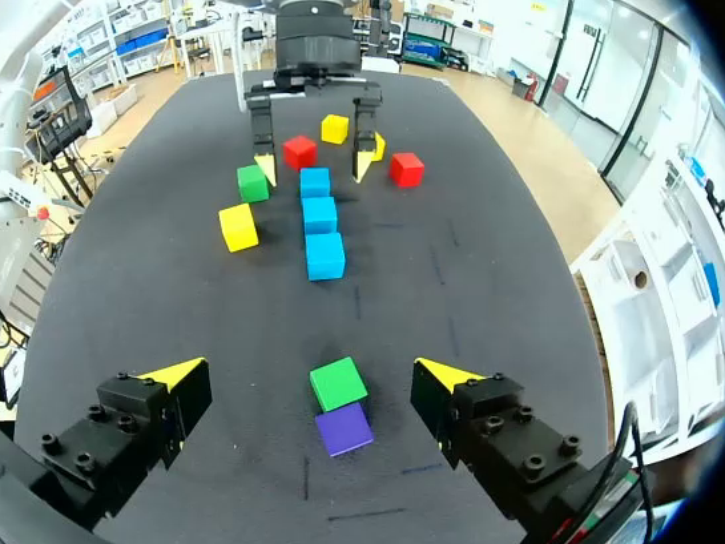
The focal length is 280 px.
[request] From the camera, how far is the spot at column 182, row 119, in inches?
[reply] Somewhere near 15.0 inches.
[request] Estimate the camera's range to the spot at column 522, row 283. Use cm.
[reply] Looks like 28.2 centimeters.
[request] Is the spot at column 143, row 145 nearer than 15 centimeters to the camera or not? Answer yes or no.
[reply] no
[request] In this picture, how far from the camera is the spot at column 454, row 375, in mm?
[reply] 92 millimeters, roughly.
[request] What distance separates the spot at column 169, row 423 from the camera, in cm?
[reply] I'd estimate 5.9 centimeters.
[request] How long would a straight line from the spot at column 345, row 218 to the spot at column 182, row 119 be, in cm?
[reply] Approximately 38.9 centimeters.
